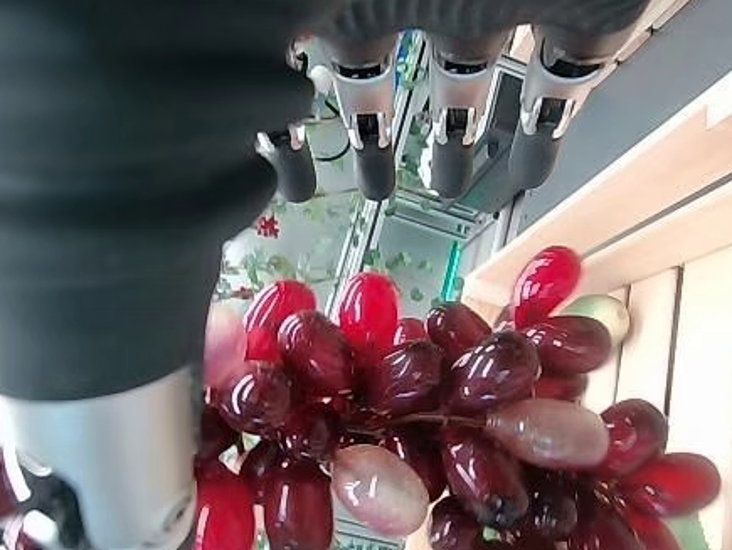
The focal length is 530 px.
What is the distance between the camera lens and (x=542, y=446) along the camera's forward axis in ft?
0.37

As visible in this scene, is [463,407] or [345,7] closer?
[345,7]

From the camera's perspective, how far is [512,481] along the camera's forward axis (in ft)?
0.36

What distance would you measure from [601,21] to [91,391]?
96mm

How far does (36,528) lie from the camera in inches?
3.00

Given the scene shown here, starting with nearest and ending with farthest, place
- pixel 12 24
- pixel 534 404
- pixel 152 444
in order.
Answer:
pixel 12 24, pixel 152 444, pixel 534 404

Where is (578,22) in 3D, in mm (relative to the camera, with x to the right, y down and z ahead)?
(35, -41, 90)

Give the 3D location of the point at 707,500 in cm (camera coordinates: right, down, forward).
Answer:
(8.4, 5.5, 12.4)

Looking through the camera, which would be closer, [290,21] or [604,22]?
[290,21]

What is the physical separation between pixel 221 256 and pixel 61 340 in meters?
0.02

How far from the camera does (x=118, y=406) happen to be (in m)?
0.07

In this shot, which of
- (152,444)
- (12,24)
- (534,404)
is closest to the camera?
(12,24)

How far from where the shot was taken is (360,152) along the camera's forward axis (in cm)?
18.9

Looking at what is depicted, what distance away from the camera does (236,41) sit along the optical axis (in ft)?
0.17

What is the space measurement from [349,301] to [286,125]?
72 mm

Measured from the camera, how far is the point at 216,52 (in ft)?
0.17

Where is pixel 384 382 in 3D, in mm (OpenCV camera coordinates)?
(4, 25, 122)

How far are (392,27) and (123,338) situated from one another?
66 millimetres

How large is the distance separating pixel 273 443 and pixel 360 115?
104 mm

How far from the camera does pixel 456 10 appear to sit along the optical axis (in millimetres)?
85

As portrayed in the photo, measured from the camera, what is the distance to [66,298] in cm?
5.7

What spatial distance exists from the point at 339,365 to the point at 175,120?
0.08m

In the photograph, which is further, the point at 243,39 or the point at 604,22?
the point at 604,22
